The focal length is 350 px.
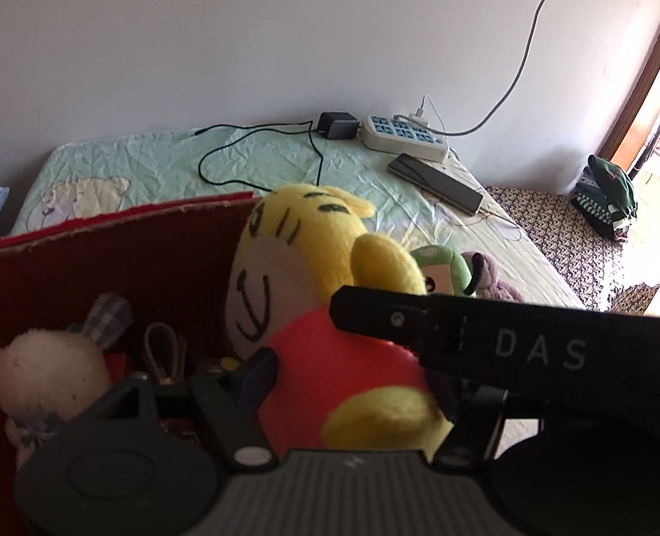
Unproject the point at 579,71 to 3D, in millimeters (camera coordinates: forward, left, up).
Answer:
(714, -729, 596)

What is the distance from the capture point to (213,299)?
0.886 feet

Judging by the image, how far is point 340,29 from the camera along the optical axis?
1.664 feet

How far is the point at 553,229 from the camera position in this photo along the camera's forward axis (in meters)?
0.842

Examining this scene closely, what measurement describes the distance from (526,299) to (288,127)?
490 millimetres

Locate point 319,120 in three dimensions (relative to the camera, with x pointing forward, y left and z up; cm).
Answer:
(59.5, 2.3, 26.9)

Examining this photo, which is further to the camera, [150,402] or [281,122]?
[281,122]

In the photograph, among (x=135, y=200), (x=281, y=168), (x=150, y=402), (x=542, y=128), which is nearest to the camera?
(x=150, y=402)

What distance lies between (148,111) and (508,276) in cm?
62.5

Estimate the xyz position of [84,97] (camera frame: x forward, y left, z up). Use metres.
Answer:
(0.416, 0.412, 0.278)

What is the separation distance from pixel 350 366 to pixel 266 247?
0.074 m

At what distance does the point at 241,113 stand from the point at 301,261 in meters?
0.521

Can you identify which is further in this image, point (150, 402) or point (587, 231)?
point (587, 231)

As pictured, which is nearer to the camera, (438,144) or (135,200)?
(135,200)

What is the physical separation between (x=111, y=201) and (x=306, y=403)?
0.405m

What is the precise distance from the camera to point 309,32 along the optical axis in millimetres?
495

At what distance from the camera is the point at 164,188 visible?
1.381 ft

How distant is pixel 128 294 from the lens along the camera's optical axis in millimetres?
226

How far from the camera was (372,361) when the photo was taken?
0.115 m

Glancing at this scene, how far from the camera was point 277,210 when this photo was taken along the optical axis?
16.3 cm

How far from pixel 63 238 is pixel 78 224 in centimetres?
1.3

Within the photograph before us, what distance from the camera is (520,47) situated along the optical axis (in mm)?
624

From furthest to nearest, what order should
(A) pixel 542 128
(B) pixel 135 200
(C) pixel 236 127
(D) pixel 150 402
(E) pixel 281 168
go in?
(A) pixel 542 128, (C) pixel 236 127, (E) pixel 281 168, (B) pixel 135 200, (D) pixel 150 402
